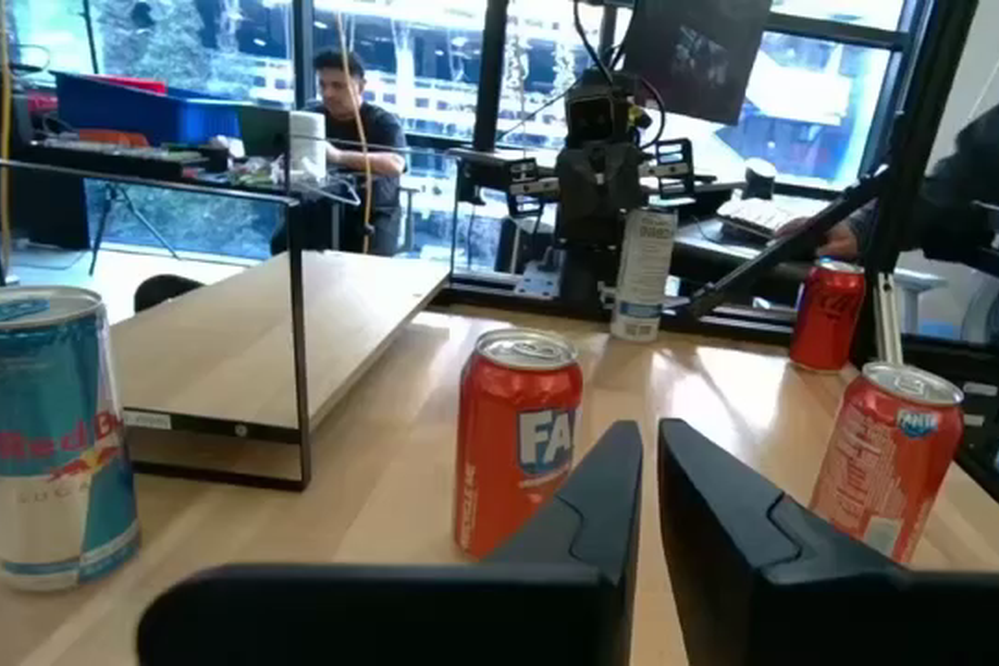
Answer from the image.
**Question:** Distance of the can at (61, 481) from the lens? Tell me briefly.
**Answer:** 26.0 centimeters or so.

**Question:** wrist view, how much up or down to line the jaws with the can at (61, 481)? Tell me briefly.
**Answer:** Looks like 9.2 centimeters down.

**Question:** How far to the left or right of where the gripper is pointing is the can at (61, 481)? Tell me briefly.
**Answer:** Best guess: 24.1 centimeters to the left.

